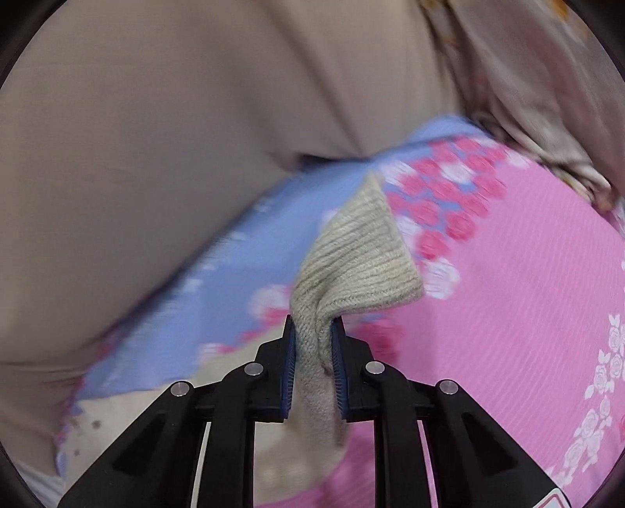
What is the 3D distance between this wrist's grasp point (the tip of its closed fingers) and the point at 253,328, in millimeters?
73

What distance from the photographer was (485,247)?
14.0cm

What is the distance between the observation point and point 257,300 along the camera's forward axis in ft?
0.64

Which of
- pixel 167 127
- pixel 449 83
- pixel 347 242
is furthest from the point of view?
pixel 449 83

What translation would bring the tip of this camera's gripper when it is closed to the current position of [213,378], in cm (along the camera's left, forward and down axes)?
(7.3, 2.0, 4.7)

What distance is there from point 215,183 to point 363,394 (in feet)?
0.79

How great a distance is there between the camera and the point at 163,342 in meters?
0.21

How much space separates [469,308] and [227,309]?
0.19 m

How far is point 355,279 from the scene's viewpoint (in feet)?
0.33

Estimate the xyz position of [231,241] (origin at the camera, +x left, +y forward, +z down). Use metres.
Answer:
(0.085, 0.243, -0.022)

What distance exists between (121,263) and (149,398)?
155mm

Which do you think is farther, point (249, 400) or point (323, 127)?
point (323, 127)

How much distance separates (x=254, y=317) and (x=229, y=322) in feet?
0.09

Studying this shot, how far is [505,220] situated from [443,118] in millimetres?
158

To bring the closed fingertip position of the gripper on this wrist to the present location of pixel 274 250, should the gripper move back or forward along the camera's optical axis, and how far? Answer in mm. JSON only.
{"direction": "forward", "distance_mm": 85}

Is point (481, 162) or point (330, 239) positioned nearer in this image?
point (330, 239)

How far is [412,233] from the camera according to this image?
0.555 feet

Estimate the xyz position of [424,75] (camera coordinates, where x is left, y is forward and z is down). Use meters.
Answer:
(-0.126, 0.189, -0.211)

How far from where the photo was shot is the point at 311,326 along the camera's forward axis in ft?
0.35

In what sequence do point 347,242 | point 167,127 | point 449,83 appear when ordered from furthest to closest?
1. point 449,83
2. point 167,127
3. point 347,242

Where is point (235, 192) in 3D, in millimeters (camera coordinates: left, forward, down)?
(85, 250, -78)

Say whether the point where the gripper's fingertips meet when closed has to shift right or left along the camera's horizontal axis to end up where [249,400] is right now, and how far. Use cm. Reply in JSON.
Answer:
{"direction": "left", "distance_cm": 2.1}

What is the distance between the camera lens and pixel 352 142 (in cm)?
22.6

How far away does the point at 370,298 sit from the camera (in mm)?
98

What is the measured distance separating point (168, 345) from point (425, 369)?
9.16 inches

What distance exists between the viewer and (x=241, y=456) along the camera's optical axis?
4.2 centimetres

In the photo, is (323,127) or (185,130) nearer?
(185,130)
